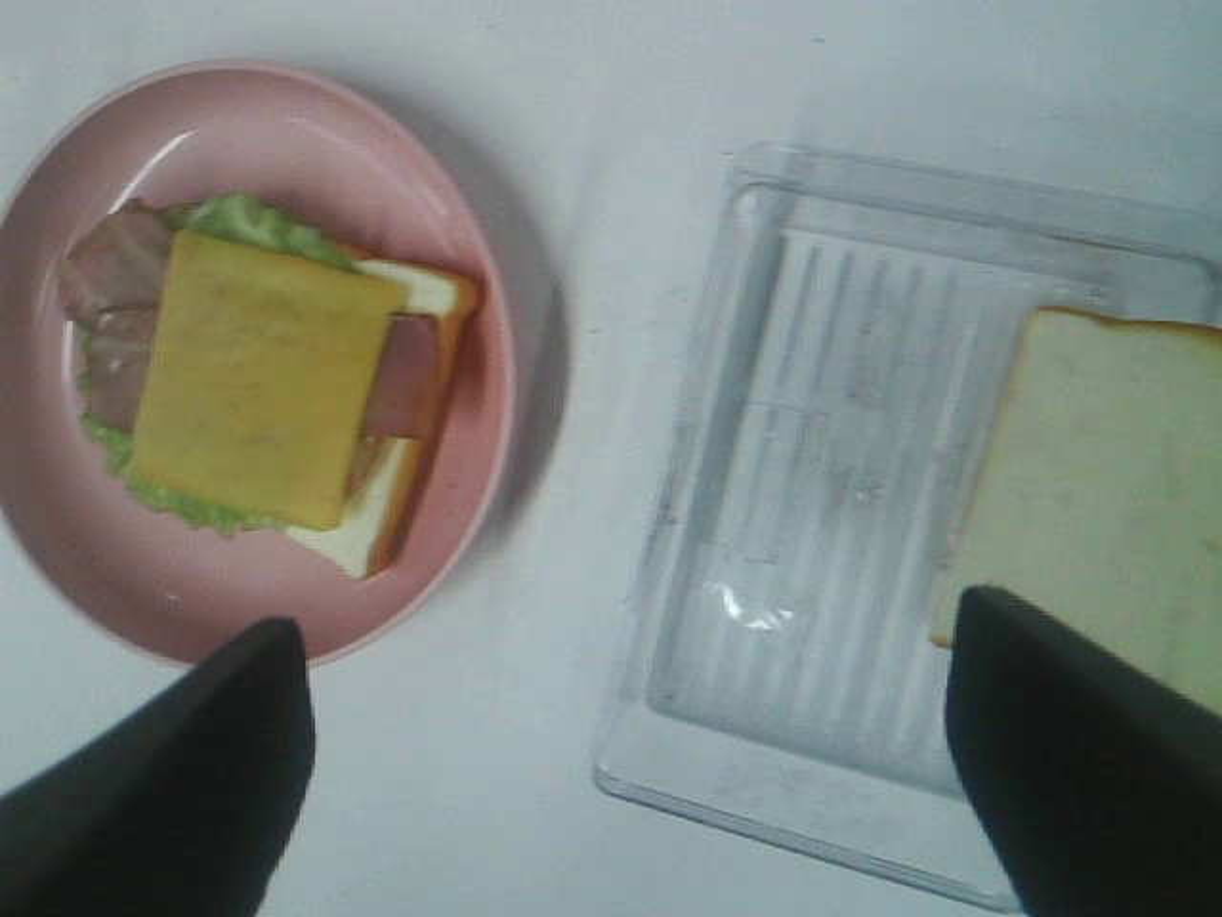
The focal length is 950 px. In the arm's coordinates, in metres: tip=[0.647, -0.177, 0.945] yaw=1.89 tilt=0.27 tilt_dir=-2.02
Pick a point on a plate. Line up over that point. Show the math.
Plate: pixel (193, 132)
Spot straight below the gripper: (717, 406)
Gap right in the picture ≈ -0.190 m
Gap up in the picture ≈ 0.091 m
Picture right, in the arm's axes = (cos(yaw), sin(yaw)) = (cos(1.89), sin(1.89)) = (-0.314, 0.949)
Picture up, in the arm's axes = (-sin(yaw), cos(yaw)) = (-0.949, -0.314)
Move = gap right × picture right + gap up × picture up = -0.190 × (-0.314, 0.949) + 0.091 × (-0.949, -0.314) = (-0.027, -0.209) m
Goal = tip + move = (0.647, -0.177) + (-0.027, -0.209) = (0.620, -0.386) m
Length of the move = √((-0.027)² + (-0.209)²) = 0.211 m
Lined up to begin with (within 0.02 m)? 0.211 ≥ 0.02, so no
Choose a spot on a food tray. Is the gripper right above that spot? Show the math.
Food tray: pixel (871, 287)
Spot straight below the gripper: (717, 406)
Gap right in the picture ≈ 0.049 m
Gap up in the picture ≈ 0.041 m
Picture right, in the arm's axes = (cos(yaw), sin(yaw)) = (cos(1.89), sin(1.89)) = (-0.314, 0.949)
Picture up, in the arm's axes = (-sin(yaw), cos(yaw)) = (-0.949, -0.314)
Move = gap right × picture right + gap up × picture up = 0.049 × (-0.314, 0.949) + 0.041 × (-0.949, -0.314) = (-0.054, 0.034) m
Goal = tip + move = (0.647, -0.177) + (-0.054, 0.034) = (0.593, -0.143) m
Length of the move = √((-0.054)² + 0.034²) = 0.064 m
Lined up (within 0.02 m)? 0.064 ≥ 0.02, so no
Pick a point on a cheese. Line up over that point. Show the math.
Cheese: pixel (270, 342)
Spot straight below the gripper: (717, 406)
Gap right in the picture ≈ -0.147 m
Gap up in the picture ≈ 0.020 m
Picture right, in the arm's axes = (cos(yaw), sin(yaw)) = (cos(1.89), sin(1.89)) = (-0.314, 0.949)
Picture up, in the arm's axes = (-sin(yaw), cos(yaw)) = (-0.949, -0.314)
Move = gap right × picture right + gap up × picture up = -0.147 × (-0.314, 0.949) + 0.020 × (-0.949, -0.314) = (0.027, -0.146) m
Goal = tip + move = (0.647, -0.177) + (0.027, -0.146) = (0.674, -0.323) m
Length of the move = √(0.027² + (-0.146)²) = 0.148 m
Lined up to begin with (within 0.02 m)? 0.148 ≥ 0.02, so no
